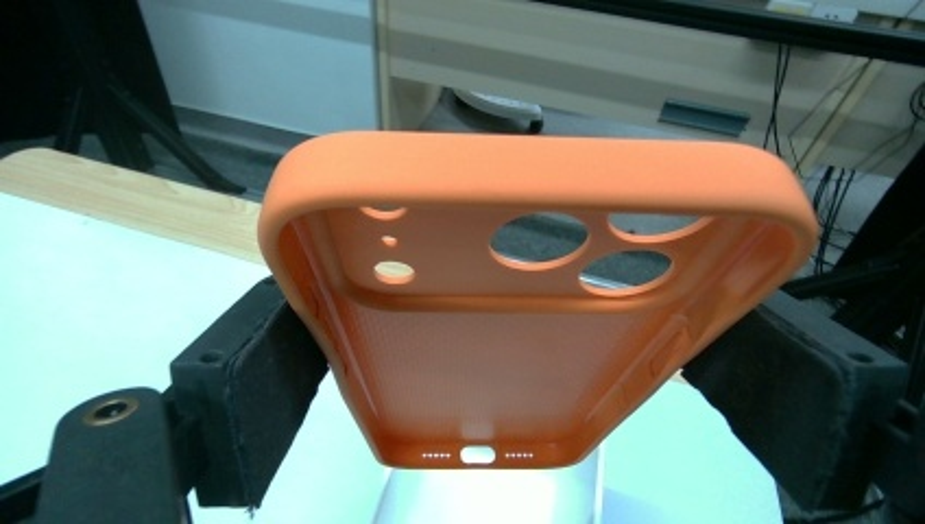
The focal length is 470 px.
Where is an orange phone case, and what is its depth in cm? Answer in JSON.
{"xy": [524, 317], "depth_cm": 8.6}
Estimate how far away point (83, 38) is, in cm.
119.1
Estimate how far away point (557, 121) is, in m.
1.848
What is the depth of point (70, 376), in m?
0.332
